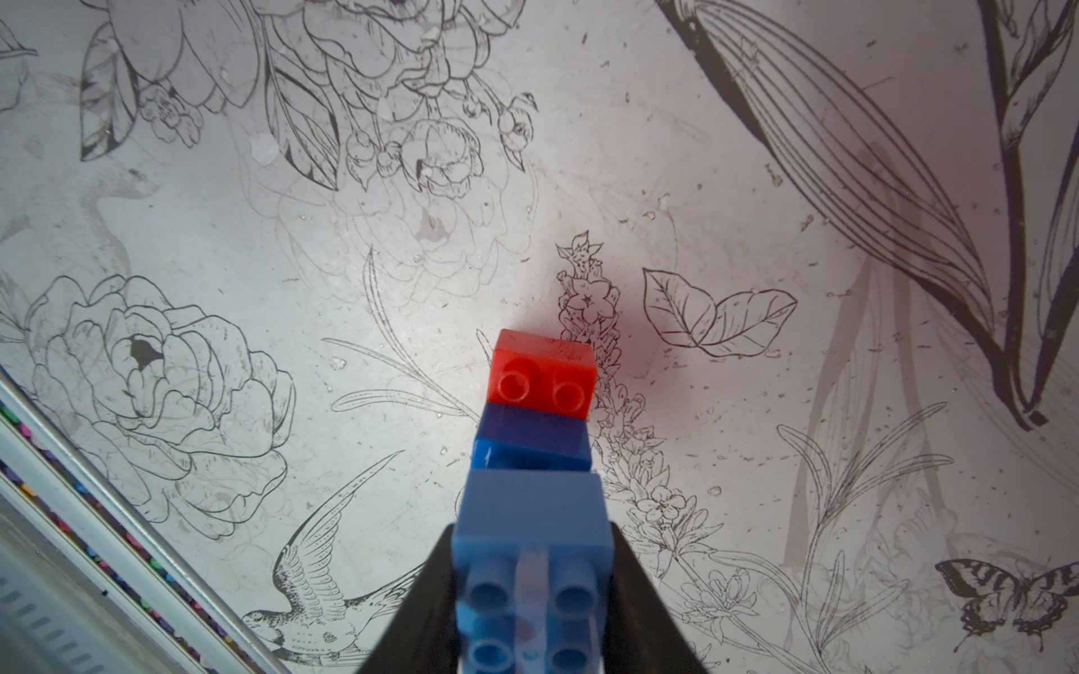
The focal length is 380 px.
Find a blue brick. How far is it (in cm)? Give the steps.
Location: (522, 438)
Opposite edges: (475, 435), (588, 438)
Apparent size = √((588 - 475)² + (438 - 435)²) = 113 px
Actual size ≈ 3.1 cm
Depth = focal length × actual size / apparent size = 380 × 3.1 / 113 = 10.4 cm
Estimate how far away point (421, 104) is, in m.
0.145
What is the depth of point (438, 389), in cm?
18.0
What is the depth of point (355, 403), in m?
0.184
